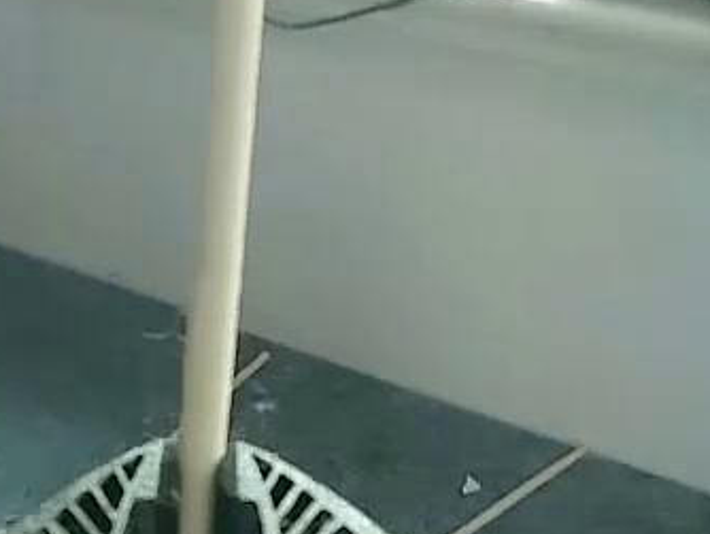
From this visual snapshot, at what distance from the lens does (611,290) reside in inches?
21.71

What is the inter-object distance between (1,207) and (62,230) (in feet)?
0.214

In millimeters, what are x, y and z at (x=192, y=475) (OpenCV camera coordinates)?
(-21, 27, 122)

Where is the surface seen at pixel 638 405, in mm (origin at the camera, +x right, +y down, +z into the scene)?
(162, 80, 583)

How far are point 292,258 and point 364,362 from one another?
8.9 centimetres

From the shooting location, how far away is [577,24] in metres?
0.472

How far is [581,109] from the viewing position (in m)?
0.504

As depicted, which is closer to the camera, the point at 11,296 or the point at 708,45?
the point at 708,45

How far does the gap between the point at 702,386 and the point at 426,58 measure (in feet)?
0.771

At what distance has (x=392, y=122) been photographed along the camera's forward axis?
557 millimetres

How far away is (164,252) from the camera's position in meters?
0.697

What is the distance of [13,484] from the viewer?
0.570 meters

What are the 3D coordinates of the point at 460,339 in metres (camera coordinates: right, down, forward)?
(0.065, 0.046, 0.618)

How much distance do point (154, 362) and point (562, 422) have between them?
272mm

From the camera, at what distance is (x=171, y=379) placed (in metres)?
0.647

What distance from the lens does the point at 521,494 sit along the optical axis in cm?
56.6

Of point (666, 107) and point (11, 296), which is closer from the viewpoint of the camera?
point (666, 107)

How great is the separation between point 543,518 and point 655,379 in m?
0.101

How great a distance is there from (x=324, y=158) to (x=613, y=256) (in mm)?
175

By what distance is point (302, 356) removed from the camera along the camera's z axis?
66.7 centimetres
